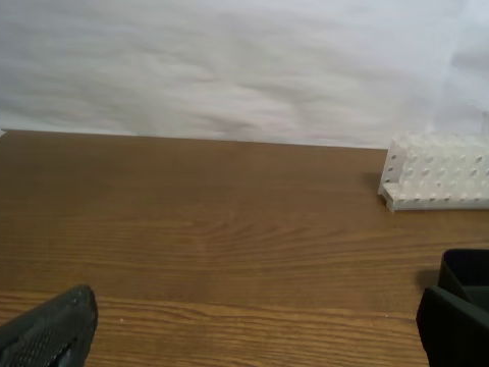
### Looking down the gripper's axis, how far ahead of the tips is the rack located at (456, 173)? Use centimeters. Use a full sentence.
Counting only the direction the gripper points, the rack is ahead of the jaw tips by 34.2 centimetres.

### For alignment with the rack, what lateral step should the arm take? Use centimeters. Use a full sentence.
The lateral offset of the rack from the gripper fingertips is 24.7 centimetres to the right.

